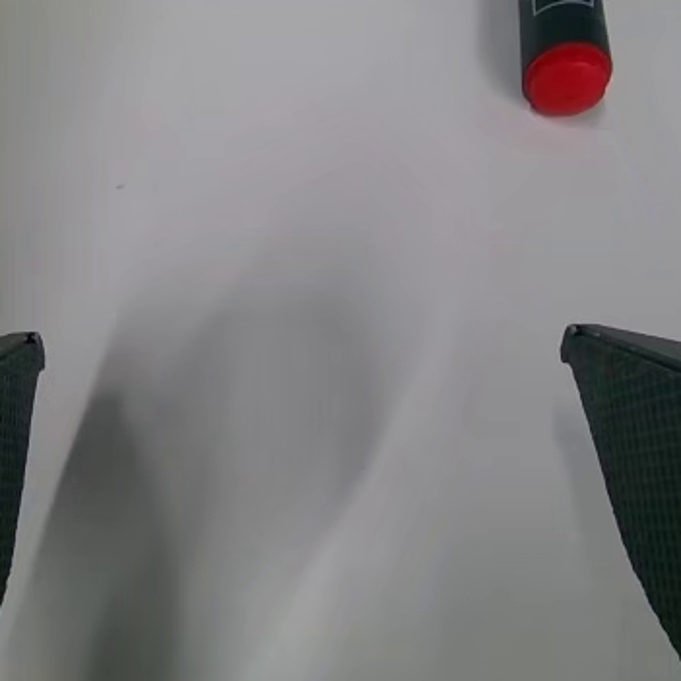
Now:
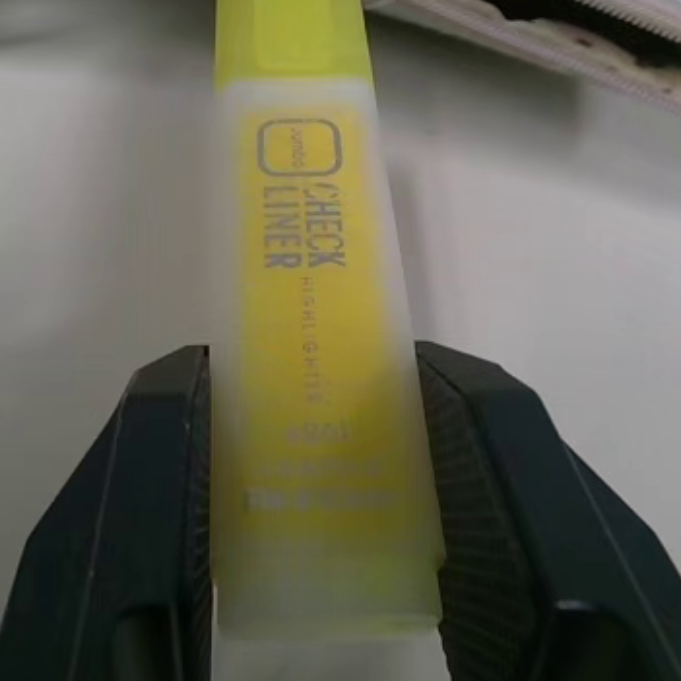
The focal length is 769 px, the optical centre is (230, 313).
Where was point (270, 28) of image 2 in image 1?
out of view
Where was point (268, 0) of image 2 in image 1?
out of view
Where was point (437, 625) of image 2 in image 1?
on the gripper
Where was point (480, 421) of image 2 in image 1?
on the gripper
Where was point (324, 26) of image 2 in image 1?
out of view
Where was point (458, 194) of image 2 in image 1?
out of view
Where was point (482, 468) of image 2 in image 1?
on the gripper
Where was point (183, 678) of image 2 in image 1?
on the gripper
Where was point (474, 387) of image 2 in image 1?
on the gripper
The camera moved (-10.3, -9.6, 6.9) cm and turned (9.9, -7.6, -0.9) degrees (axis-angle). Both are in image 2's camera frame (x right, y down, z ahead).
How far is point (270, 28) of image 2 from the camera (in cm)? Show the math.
Same point in image 1: out of view, so can't triangulate
Depth by eye: about 12.4 cm
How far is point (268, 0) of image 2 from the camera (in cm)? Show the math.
Same point in image 1: out of view, so can't triangulate
Depth by eye: about 12.7 cm
